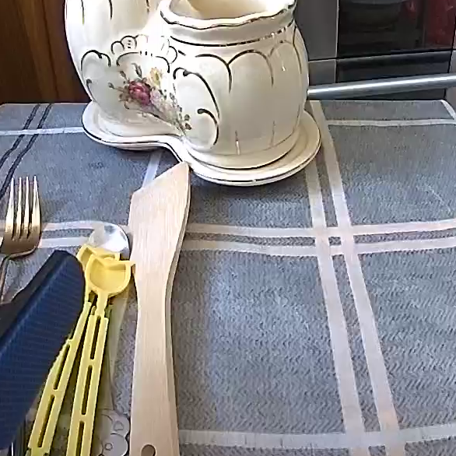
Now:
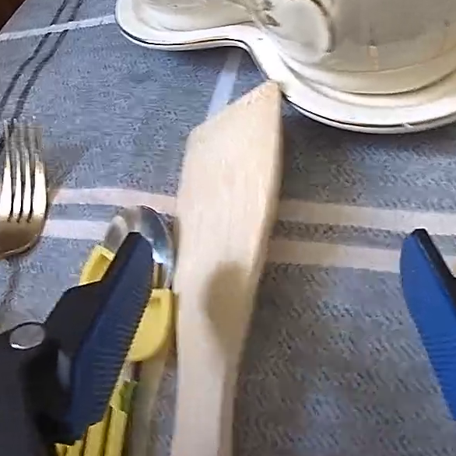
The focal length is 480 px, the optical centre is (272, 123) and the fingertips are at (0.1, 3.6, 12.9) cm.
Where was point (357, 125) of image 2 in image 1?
[228, 181]
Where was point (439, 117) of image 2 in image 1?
[270, 176]
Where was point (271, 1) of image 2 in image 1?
[189, 115]
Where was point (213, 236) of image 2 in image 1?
[152, 239]
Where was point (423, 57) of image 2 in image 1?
[262, 148]
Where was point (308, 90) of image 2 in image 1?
[202, 166]
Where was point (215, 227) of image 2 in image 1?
[153, 235]
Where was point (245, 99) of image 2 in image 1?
[168, 172]
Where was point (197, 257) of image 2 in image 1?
[144, 249]
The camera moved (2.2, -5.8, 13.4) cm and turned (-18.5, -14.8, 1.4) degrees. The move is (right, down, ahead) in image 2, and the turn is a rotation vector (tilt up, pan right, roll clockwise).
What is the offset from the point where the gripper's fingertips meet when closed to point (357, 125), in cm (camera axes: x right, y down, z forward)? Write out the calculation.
Match in image 1: (228, 181)
Lens distortion: small
Without the rotation = (228, 181) rotated by (18.5, 14.8, -1.4) degrees = (354, 23)
Shift in y = 23 − 125 = -102 px
Pixels from centre = 23 − 123 = -100 px
Depth = (focal length × move down − pixels from centre × move ahead) / shift = (480 × (-5.8) − (-100) × 13.4) / (-102) = (-2784 − (-1340)) / (-102) = -1444 / (-102) = 14.2 cm
Right of the camera = (x − centre x) × depth / focal length = (357 − 272) × 14.2 / 480 = 2.5 cm
Down from the camera = (y − centre y) × depth / focal length = (125 − 123) × 14.2 / 480 = 0.1 cm
Offset = (right, down, depth) − fingertips = (2.5, 0.1, 14.2) − (0.1, 3.6, 12.9) = (2.4, -3.5, 1.3) cm
If I closed now, would that point be between the fingertips? no
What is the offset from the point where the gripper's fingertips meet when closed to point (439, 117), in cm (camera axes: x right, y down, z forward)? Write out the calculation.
Match in image 1: (270, 176)
Lens distortion: small
Without the rotation = (270, 176) rotated by (18.5, 14.8, -1.4) degrees = (398, 16)
Shift in y = 16 − 117 = -101 px
Pixels from centre = 16 − 123 = -107 px
Depth = (focal length × move down − pixels from centre × move ahead) / shift = (480 × (-5.8) − (-107) × 13.4) / (-101) = (-2784 − (-1433.8)) / (-101) = -1350.2 / (-101) = 13.4 cm
Right of the camera ≈ 4.9 cm
Down from the camera ≈ -0.2 cm
Offset = (right, down, depth) − fingertips = (4.9, -0.2, 13.4) − (0.1, 3.6, 12.9) = (4.8, -3.8, 0.5) cm
If I closed now, would that point be between the fingertips? no
